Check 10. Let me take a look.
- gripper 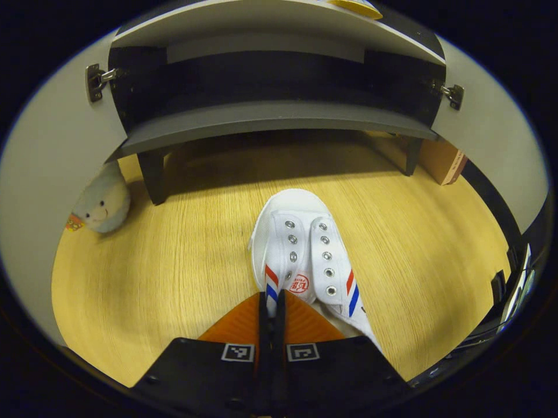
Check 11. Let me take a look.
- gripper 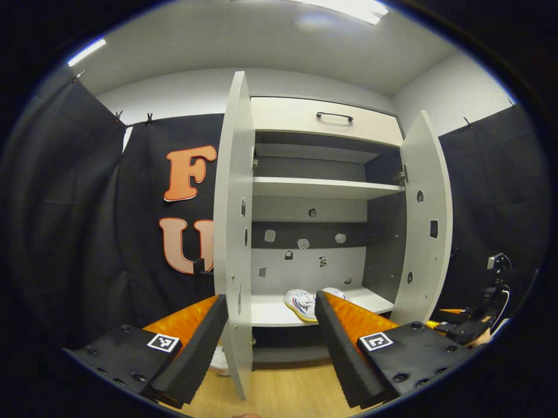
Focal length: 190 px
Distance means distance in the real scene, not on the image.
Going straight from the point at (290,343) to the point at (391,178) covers seventy-six centimetres.
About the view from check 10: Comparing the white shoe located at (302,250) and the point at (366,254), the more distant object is the point at (366,254).
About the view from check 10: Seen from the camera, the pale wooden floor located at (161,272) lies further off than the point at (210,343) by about eleven centimetres.
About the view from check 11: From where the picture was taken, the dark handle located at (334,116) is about fifty centimetres away.
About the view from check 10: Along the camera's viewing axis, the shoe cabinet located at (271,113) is seventeen centimetres out.
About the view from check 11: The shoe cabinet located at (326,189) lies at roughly fifty-seven centimetres from the camera.
